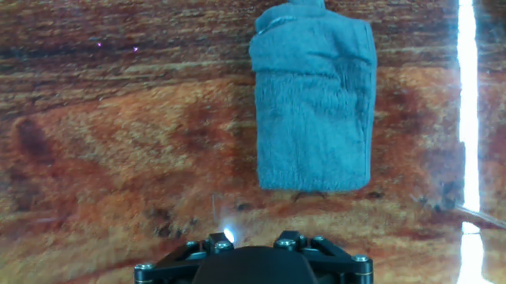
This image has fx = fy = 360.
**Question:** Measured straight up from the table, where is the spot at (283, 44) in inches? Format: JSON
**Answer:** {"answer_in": 2.1}

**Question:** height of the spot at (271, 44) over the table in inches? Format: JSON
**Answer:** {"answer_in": 2.0}

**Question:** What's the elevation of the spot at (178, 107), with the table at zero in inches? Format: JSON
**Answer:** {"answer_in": 0.0}

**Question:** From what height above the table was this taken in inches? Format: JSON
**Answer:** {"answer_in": 15.0}

